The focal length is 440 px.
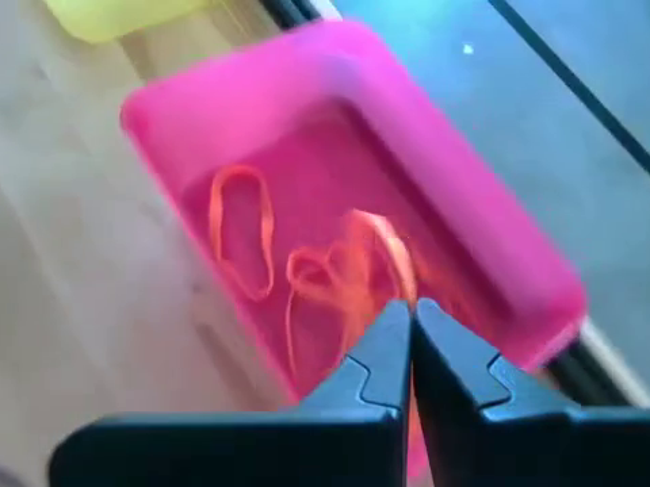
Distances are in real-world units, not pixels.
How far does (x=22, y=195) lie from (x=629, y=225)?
153.2 cm

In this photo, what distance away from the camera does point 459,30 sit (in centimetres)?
152.6

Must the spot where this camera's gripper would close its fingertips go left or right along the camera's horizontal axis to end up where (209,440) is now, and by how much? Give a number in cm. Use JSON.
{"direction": "left", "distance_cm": 3.2}

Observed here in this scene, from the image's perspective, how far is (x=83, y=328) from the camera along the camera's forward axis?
8.44 inches

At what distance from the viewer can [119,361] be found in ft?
0.691

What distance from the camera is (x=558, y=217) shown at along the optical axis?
1.277 metres

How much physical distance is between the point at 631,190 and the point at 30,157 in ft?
5.272

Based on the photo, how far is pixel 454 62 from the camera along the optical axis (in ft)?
4.798

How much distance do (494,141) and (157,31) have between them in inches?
49.91

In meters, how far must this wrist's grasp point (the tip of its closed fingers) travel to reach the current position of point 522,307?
0.130

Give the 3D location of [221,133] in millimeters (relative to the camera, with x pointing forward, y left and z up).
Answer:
(229, 51, 56)

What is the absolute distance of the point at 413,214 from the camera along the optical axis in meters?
0.250

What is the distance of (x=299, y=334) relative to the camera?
0.221 meters

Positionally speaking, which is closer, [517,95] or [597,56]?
[517,95]

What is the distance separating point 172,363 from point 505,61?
1623mm

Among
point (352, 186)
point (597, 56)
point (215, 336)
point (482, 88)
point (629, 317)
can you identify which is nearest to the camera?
point (215, 336)

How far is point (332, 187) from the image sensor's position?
25.3cm

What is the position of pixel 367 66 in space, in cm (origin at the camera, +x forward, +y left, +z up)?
(23.0, -2.3, 9.3)

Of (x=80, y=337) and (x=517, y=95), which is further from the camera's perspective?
(x=517, y=95)

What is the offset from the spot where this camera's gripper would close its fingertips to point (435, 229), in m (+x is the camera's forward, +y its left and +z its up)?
(0.136, -0.040, 0.027)

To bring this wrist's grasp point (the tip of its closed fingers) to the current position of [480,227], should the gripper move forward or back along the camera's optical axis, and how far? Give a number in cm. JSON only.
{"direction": "forward", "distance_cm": 10.9}

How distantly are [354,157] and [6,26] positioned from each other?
21.3cm

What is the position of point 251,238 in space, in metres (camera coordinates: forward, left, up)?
(0.238, 0.038, 0.003)

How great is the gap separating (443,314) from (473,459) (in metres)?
0.038

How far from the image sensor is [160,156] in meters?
0.210

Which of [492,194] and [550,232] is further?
[550,232]

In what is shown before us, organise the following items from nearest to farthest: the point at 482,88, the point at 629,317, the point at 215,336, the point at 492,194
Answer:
the point at 492,194, the point at 215,336, the point at 629,317, the point at 482,88
